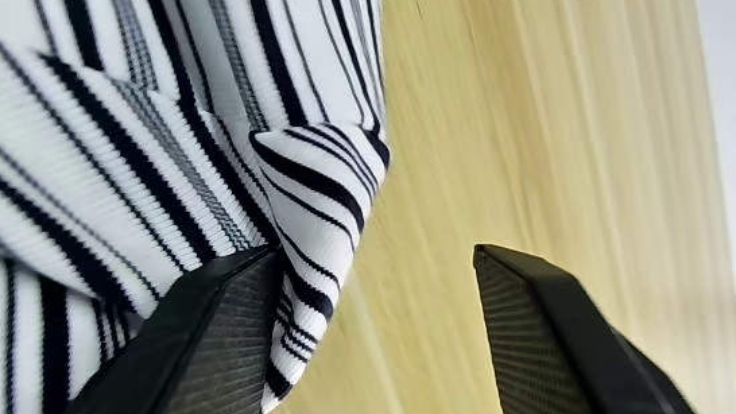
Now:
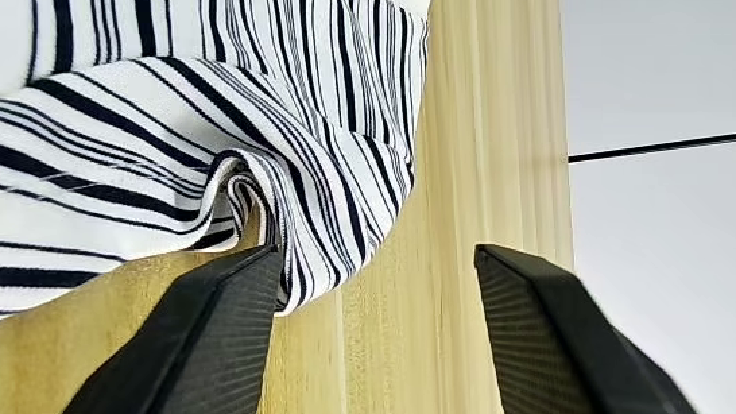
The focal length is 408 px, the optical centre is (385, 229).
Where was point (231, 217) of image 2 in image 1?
moved
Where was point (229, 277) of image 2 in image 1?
on the gripper
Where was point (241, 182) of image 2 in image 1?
moved
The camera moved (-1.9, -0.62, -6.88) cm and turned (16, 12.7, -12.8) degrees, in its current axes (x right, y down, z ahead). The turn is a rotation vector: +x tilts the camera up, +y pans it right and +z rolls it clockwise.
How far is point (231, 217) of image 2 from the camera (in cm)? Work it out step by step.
In image 1: it moved, so can't triangulate
Depth by eye ≈ 11.8 cm
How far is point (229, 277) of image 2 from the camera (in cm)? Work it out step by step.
In image 1: it moves with the camera, so can't triangulate
Depth by eye ≈ 7.5 cm
